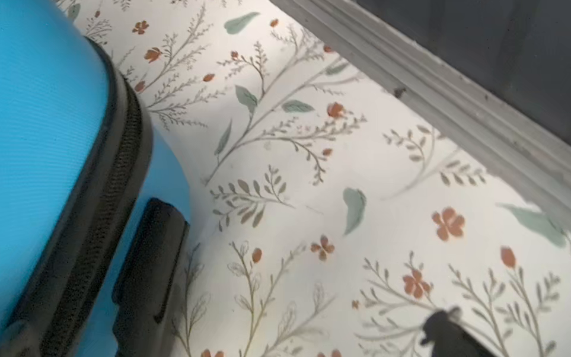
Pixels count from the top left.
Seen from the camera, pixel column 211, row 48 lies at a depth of 31.9 cm.
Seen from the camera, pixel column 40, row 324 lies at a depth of 12.9 cm.
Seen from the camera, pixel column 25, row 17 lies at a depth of 11.3 cm.
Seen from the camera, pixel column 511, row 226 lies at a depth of 22.8 cm.
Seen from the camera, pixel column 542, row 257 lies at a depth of 22.0 cm.
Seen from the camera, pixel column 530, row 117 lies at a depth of 29.8 cm.
